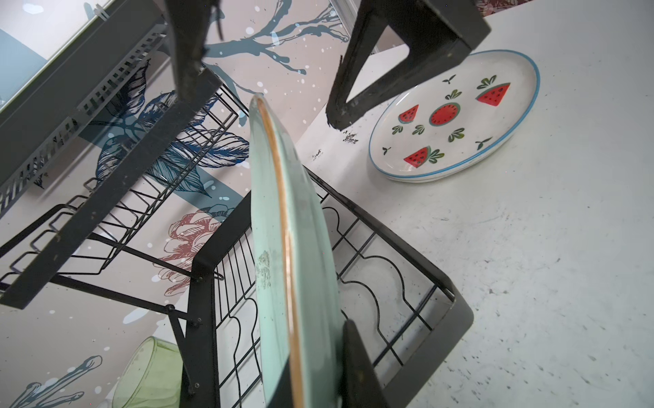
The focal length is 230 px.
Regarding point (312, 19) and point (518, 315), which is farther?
point (312, 19)

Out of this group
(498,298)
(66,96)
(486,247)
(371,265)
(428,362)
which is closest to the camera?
(428,362)

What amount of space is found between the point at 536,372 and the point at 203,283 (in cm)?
46.8

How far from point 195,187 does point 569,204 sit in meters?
0.667

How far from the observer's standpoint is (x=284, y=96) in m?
0.650

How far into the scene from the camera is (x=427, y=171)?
277 mm

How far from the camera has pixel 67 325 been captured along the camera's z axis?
1.673 feet

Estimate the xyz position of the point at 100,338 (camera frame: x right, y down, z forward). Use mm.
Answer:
(-536, 311, 545)

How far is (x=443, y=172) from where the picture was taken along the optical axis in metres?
0.253

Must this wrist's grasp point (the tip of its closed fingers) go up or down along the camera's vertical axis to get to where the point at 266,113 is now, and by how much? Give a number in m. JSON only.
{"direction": "up", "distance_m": 0.080}

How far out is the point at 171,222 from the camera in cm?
57.6

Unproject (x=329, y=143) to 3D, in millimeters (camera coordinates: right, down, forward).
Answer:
(9, -119, 525)

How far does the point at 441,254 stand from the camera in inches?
9.40

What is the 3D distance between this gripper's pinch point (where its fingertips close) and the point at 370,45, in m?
0.145

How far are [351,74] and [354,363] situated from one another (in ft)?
0.450

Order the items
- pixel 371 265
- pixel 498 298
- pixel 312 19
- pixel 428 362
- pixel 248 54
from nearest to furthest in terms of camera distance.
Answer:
pixel 428 362 < pixel 498 298 < pixel 371 265 < pixel 248 54 < pixel 312 19

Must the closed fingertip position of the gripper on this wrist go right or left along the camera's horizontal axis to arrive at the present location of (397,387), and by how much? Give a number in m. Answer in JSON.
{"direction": "right", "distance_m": 0.048}

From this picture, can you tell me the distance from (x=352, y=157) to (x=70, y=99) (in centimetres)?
43.4

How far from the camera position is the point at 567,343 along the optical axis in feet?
0.508

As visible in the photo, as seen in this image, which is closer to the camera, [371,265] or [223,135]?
[371,265]

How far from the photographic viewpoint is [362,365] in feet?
0.225

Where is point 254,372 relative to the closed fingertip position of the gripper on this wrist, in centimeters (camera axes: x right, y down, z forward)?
(-8.6, 14.7, 18.6)

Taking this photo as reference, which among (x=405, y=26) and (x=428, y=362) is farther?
(x=428, y=362)

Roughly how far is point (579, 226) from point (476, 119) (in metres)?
0.147

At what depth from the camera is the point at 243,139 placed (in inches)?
24.38

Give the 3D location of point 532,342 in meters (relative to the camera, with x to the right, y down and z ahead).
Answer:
(0.149, 0.097, 0.166)

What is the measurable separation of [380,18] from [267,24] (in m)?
0.586
